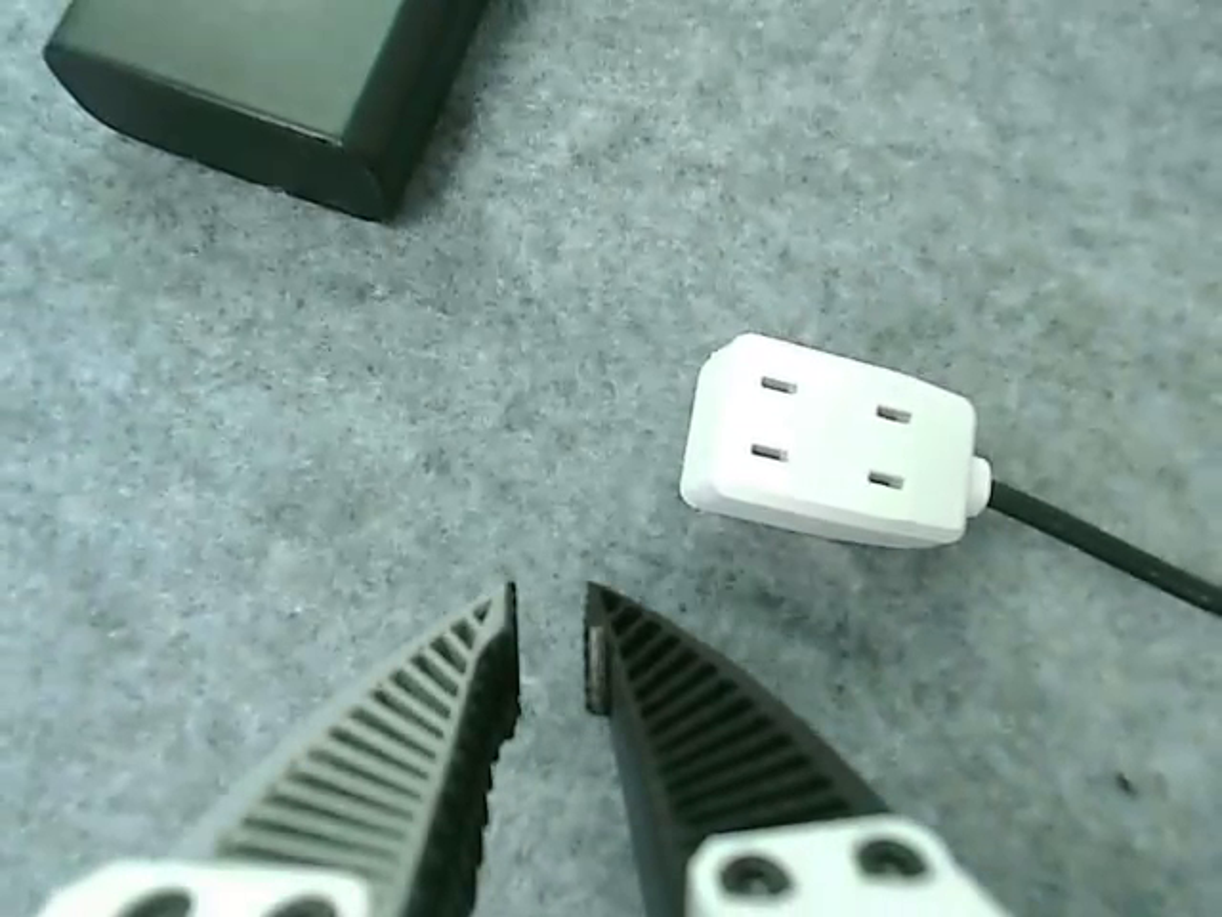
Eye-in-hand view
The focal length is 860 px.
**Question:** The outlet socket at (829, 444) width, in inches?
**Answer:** 1.2 inches

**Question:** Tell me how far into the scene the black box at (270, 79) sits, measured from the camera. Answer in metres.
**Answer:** 0.153 metres

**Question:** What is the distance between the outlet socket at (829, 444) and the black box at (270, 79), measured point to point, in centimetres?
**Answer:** 11.7 centimetres

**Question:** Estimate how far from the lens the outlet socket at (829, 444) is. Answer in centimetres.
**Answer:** 14.9 centimetres

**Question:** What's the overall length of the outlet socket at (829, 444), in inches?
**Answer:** 2.2 inches

